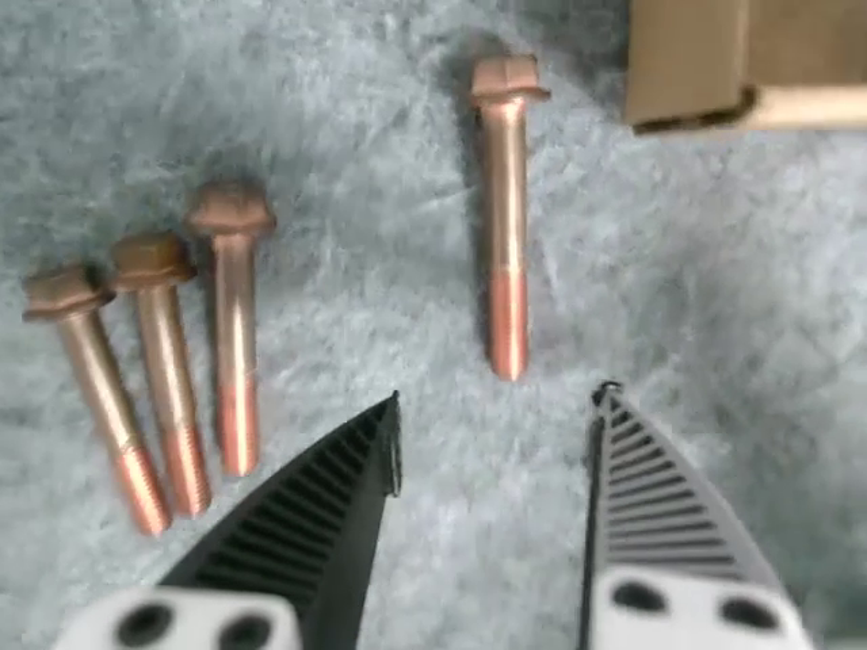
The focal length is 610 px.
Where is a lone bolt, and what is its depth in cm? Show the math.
Location: (503, 222)
Edges: (507, 56), (528, 344)
Span in pixels = √((528 - 507)² + (344 - 56)²) = 289 px
Physical span ≈ 6.7 cm
Depth = focal length · physical span / span in pixels = 610 · 6.7 / 289 = 14.1 cm
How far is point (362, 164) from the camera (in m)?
0.145
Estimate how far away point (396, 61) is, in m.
0.139
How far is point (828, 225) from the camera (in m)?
0.148
